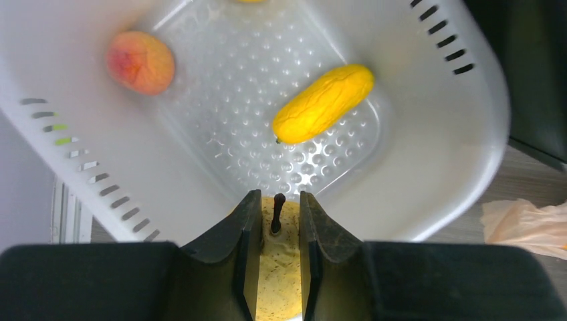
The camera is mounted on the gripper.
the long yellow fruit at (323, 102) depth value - 29.9 centimetres
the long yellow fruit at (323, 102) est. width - 4.8 centimetres
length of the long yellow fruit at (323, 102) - 12.2 centimetres
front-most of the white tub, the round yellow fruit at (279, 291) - the round yellow fruit
